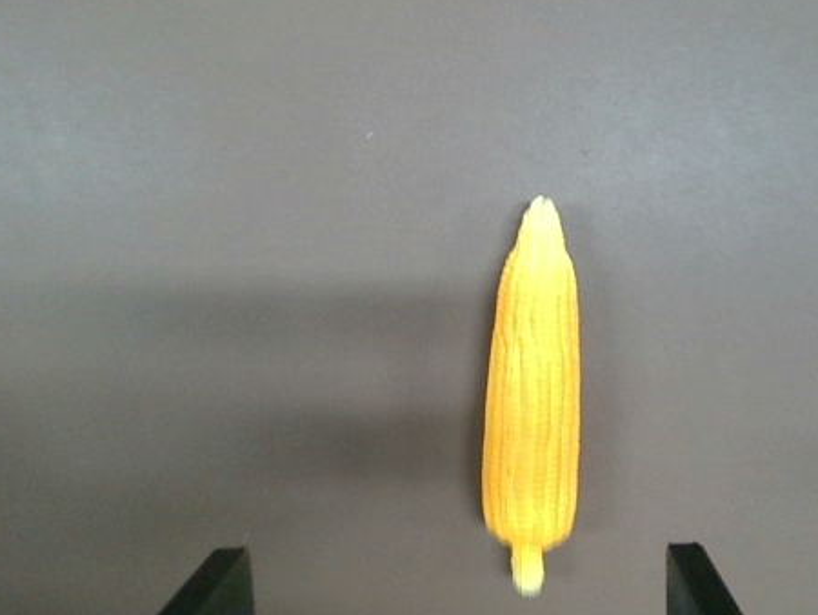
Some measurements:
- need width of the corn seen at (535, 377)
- About 46 mm.
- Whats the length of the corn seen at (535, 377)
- It comes to about 213 mm.
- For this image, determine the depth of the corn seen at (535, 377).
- Around 336 mm.
